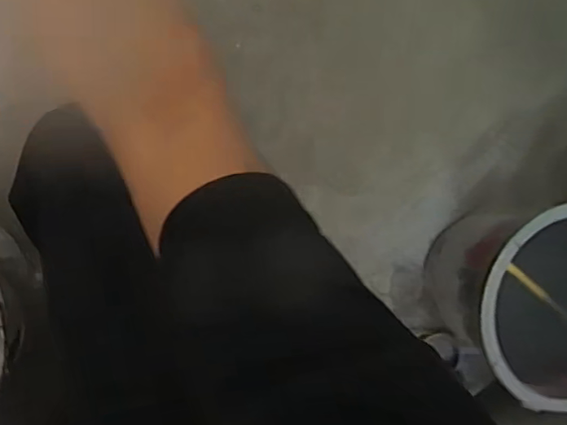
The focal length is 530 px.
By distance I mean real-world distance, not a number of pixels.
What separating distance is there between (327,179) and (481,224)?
257 mm

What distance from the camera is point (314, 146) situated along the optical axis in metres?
0.910

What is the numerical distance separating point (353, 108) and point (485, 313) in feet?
1.212

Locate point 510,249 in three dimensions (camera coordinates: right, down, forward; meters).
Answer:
(0.299, 0.049, 0.749)

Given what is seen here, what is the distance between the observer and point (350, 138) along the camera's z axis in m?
0.888

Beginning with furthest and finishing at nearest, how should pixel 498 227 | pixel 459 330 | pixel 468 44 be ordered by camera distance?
pixel 468 44
pixel 459 330
pixel 498 227

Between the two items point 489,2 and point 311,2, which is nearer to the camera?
point 311,2

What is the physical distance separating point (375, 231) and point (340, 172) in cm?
12.9

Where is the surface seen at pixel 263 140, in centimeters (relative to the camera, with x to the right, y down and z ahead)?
(-3.5, -12.2, 90.2)

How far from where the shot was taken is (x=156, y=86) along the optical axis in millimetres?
292

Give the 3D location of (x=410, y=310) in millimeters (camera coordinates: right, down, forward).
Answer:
(224, 175, 984)

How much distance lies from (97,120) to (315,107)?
0.607 meters

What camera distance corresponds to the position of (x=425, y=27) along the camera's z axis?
1.181 m

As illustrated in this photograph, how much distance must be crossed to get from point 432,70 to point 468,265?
0.452 m

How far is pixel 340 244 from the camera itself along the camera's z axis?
98.3 centimetres

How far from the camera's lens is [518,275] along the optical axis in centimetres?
78.5

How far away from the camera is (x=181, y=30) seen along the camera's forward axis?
0.287 metres

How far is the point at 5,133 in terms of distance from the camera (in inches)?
29.43

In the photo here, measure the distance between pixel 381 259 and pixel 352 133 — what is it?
0.792ft

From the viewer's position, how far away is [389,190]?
914 mm

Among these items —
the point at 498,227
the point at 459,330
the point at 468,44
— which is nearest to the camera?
the point at 498,227

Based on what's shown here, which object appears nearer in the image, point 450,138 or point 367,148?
point 367,148
